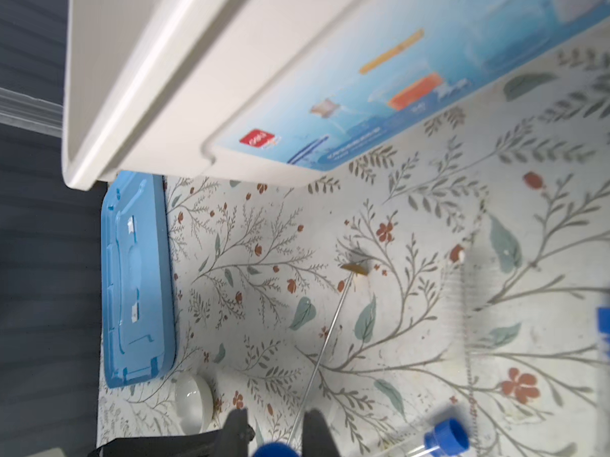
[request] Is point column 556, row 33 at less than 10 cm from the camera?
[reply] nope
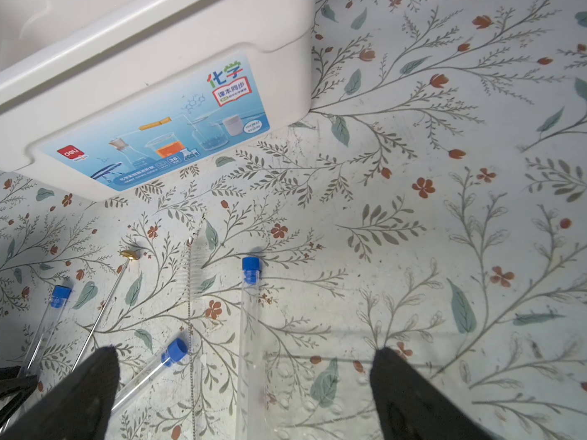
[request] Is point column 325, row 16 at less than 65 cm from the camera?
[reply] yep
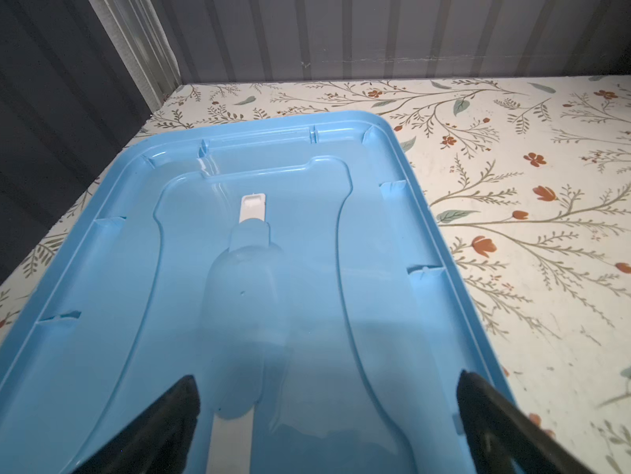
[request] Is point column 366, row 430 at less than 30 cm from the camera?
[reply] yep
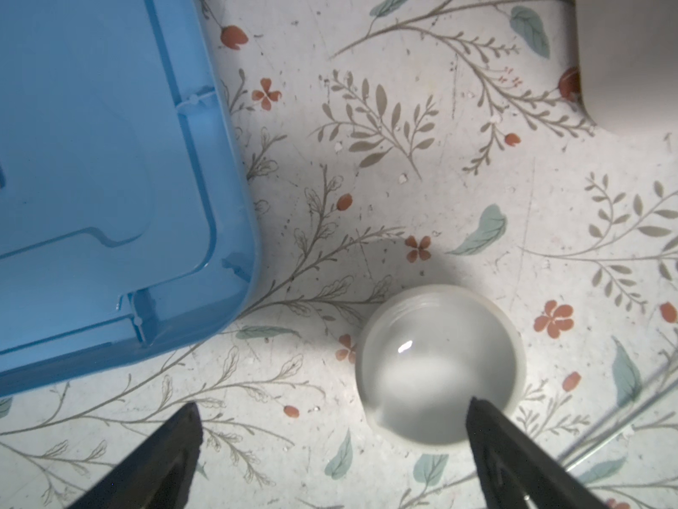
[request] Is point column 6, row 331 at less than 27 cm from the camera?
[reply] yep
